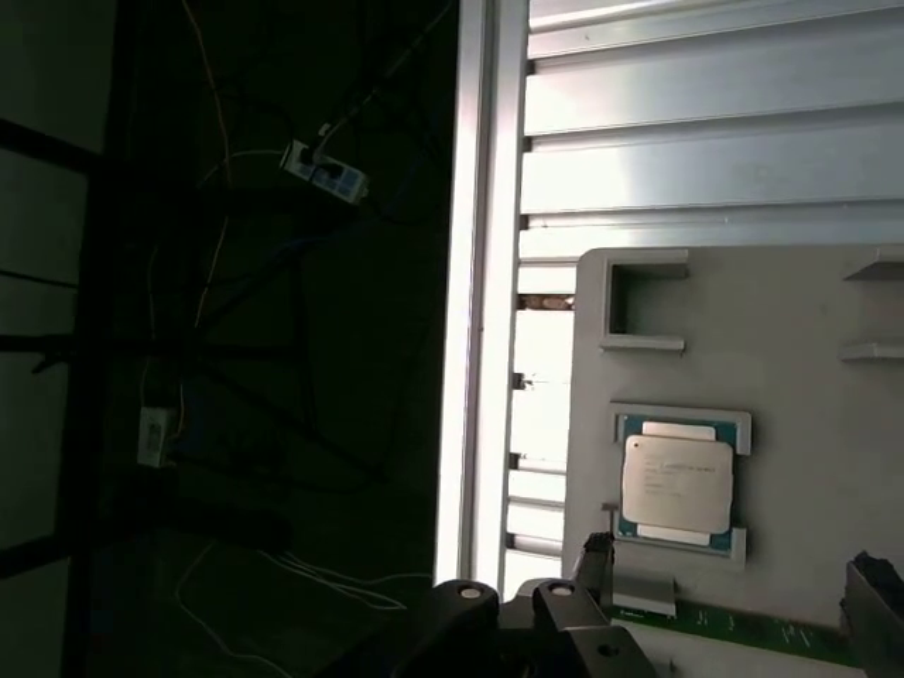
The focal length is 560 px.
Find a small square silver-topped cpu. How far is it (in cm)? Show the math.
Position in the image: (675, 479)
Endpoints: (623, 480), (732, 488)
Size in the image = √((732 - 623)² + (488 - 480)²) = 109 px
True size ≈ 4.4 cm
Depth = focal length · true size / size in the image = 560 · 4.4 / 109 = 22.6 cm
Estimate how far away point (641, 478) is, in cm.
24.7
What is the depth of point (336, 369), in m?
1.406
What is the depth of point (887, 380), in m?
0.204
